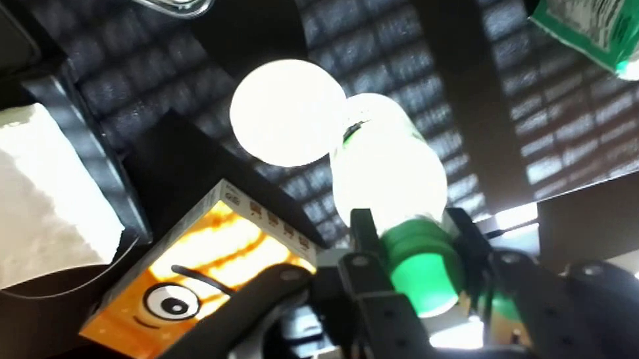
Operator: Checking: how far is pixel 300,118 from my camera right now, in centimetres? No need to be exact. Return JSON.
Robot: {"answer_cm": 48}
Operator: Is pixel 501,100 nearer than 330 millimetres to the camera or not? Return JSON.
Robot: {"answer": false}
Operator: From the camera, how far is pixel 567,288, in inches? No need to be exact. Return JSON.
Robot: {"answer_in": 5}
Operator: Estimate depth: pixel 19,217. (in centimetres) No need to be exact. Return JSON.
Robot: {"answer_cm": 49}
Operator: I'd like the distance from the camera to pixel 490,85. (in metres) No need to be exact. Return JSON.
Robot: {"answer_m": 0.56}
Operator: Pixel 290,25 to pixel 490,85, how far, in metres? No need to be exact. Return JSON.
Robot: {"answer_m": 0.24}
